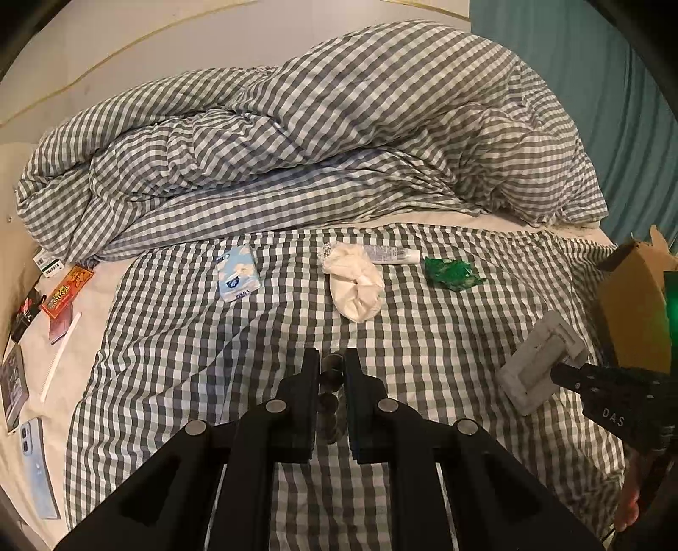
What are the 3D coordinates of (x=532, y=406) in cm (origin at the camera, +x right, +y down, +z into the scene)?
(20.4, 11.7, 18.4)

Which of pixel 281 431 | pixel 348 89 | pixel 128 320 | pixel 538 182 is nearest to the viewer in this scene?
pixel 281 431

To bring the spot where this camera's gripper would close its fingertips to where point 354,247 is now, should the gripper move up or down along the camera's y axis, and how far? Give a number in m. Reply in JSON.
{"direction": "up", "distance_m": 0.083}

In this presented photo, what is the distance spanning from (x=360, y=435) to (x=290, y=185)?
364 millimetres

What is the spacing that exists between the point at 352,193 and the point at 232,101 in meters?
0.246

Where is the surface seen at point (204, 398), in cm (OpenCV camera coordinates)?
(-12.6, 11.0, 22.6)

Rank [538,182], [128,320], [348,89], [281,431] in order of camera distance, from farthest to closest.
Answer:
1. [538,182]
2. [128,320]
3. [348,89]
4. [281,431]

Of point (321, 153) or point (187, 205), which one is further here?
point (187, 205)

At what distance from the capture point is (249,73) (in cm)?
36.2

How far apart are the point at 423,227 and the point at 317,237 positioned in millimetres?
169

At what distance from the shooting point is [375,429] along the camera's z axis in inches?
2.76

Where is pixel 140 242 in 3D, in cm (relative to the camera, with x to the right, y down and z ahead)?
(-31.4, -7.9, 34.7)

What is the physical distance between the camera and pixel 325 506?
16.3cm

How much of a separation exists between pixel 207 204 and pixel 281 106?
0.186m

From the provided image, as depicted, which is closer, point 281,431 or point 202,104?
point 281,431

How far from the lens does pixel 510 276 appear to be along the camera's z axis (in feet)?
1.003

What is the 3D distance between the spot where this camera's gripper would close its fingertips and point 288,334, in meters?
0.156

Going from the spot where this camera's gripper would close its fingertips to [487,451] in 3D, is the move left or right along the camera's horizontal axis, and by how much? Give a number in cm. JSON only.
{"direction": "right", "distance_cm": 4.3}

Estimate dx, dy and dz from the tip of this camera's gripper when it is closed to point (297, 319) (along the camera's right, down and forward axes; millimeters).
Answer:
(-36, -2, 161)

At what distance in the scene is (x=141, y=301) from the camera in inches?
11.90

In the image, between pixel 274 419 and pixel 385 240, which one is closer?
pixel 274 419

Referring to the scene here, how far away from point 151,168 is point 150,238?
0.115 metres

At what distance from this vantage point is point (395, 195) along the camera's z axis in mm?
412

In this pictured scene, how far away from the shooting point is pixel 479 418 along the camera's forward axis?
20.4cm

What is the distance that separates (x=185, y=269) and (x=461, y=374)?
0.392 meters

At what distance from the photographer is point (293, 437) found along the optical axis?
0.068 meters

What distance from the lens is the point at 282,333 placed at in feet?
0.917
